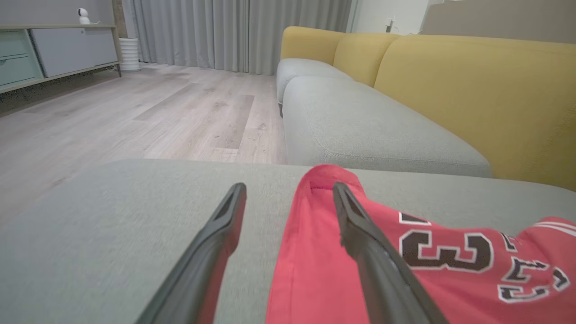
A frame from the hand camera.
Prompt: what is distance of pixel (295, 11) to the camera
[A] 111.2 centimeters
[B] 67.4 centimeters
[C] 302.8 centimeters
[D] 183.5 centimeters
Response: C

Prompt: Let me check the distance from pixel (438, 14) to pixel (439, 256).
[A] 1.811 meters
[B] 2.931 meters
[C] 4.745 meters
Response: A

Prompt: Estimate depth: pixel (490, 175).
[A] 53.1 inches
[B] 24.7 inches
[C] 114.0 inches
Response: B

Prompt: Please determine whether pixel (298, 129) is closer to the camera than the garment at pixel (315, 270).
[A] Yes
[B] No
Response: B

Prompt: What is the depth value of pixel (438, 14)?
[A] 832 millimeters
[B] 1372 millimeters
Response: B

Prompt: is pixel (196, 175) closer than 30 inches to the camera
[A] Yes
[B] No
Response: A

